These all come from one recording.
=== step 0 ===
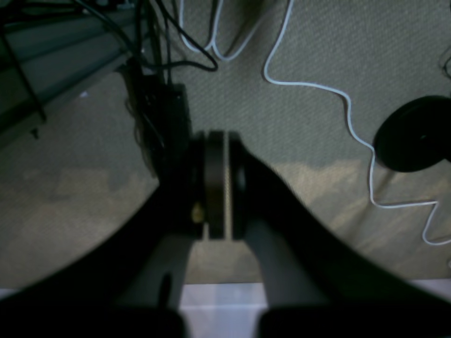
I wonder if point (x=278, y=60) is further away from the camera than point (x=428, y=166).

No

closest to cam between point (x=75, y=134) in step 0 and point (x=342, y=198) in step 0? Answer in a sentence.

Depth-wise, of point (x=75, y=134) in step 0 and point (x=342, y=198) in step 0, the nearer is point (x=75, y=134) in step 0.

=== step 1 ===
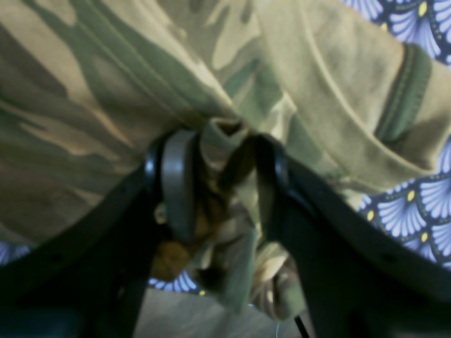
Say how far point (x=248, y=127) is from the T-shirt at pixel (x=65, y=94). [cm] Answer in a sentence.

Taking depth into account, point (x=248, y=127) and the T-shirt at pixel (x=65, y=94) are 6.6 cm apart.

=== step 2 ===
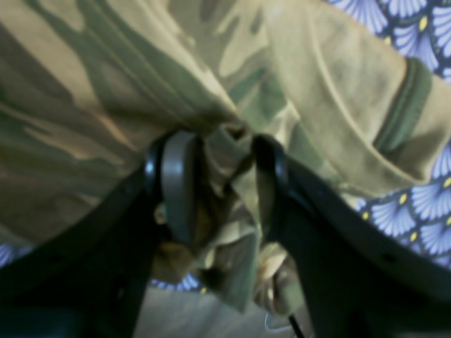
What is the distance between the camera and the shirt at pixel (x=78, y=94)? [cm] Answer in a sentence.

From where the picture was taken, the shirt at pixel (x=78, y=94) is about 9.0 cm away.

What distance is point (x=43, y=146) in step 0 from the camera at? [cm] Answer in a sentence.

Point (x=43, y=146) in step 0 is at a depth of 65.2 cm.

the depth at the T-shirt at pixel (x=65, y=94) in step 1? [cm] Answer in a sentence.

Measured from the camera, the T-shirt at pixel (x=65, y=94) in step 1 is 9.1 cm away.

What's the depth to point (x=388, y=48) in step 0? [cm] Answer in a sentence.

The distance from the camera to point (x=388, y=48) in step 0 is 55.0 cm.

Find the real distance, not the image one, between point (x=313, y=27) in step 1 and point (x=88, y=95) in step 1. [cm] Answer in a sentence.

Measured point to point, point (x=313, y=27) in step 1 and point (x=88, y=95) in step 1 are 8.7 cm apart.

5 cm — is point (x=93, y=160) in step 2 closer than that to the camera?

No

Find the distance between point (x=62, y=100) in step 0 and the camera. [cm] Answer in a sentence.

Seen from the camera, point (x=62, y=100) in step 0 lies at a depth of 20.4 cm.

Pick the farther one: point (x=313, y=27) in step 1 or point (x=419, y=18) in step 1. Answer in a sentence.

Between point (x=313, y=27) in step 1 and point (x=419, y=18) in step 1, the more distant from the lens is point (x=419, y=18) in step 1.

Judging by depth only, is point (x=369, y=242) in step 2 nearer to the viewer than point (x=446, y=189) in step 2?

Yes

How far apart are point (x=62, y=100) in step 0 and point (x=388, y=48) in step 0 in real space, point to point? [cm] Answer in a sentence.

The direct distance between point (x=62, y=100) in step 0 and point (x=388, y=48) in step 0 works out to 62.6 cm.

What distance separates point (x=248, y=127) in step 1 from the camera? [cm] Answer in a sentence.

Point (x=248, y=127) in step 1 lies at roughly 9.5 cm from the camera.

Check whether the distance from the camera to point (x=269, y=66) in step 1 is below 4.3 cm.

No

